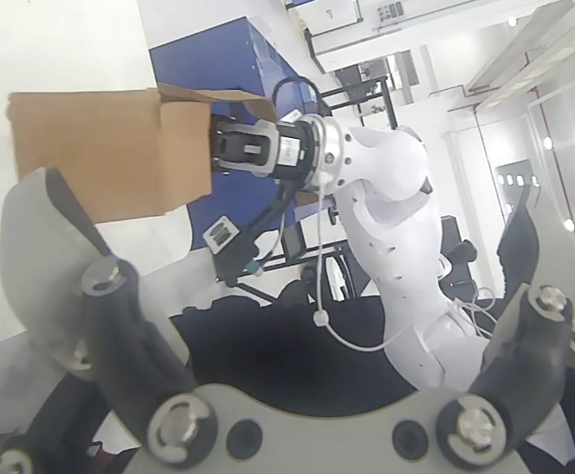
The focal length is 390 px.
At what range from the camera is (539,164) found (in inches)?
254.70

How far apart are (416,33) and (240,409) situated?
6.650 metres

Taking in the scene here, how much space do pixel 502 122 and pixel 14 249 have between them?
318.82 inches

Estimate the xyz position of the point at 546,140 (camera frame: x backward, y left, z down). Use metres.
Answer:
(-6.403, -4.681, -1.673)

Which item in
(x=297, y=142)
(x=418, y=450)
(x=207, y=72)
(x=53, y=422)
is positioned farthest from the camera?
(x=207, y=72)

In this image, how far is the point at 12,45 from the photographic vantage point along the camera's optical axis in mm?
399

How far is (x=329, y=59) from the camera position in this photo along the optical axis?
6304 millimetres

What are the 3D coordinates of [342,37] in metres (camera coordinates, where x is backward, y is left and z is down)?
(-5.934, -0.868, -3.244)

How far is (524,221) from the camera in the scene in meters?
0.104

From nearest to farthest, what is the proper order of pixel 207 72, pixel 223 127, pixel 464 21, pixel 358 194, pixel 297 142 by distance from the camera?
pixel 223 127
pixel 297 142
pixel 358 194
pixel 207 72
pixel 464 21

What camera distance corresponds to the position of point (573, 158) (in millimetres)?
5887

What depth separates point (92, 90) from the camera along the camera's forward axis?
503 mm

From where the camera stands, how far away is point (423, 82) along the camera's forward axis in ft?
22.945

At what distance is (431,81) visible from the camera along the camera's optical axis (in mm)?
6990

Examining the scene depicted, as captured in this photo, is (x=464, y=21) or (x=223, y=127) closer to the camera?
(x=223, y=127)

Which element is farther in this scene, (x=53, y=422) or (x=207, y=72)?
(x=207, y=72)

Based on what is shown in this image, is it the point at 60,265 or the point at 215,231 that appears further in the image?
the point at 215,231

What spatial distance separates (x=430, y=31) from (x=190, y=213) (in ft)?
20.356

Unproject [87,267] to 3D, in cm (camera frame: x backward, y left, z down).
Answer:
(-9.1, 4.3, 0.6)

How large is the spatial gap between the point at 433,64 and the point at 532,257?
314.68 inches

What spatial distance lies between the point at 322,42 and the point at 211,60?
6133 mm

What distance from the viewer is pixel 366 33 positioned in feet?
18.917

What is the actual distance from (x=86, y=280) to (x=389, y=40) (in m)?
6.647
